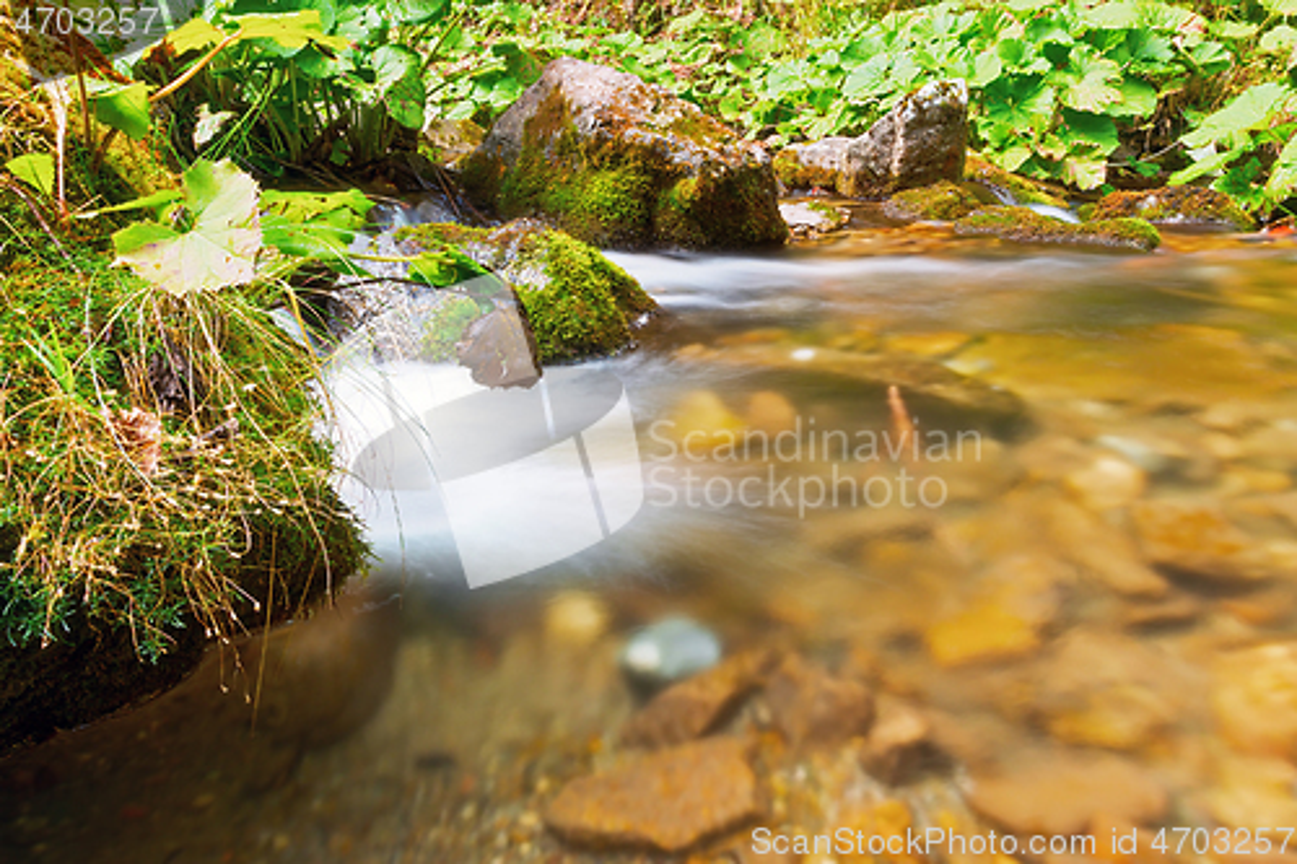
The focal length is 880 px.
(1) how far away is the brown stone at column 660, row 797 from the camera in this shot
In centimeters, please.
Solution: Roughly 74 centimeters from the viewpoint.
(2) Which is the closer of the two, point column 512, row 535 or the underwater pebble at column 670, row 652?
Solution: The underwater pebble at column 670, row 652 is nearer the lens.
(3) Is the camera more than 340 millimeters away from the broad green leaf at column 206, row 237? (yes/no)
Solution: Yes
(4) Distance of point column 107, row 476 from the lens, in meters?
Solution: Roughly 0.70 meters from the viewpoint.
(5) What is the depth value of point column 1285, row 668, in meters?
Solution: Roughly 0.79 meters from the viewpoint.
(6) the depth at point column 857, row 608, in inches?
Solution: It's 36 inches away.
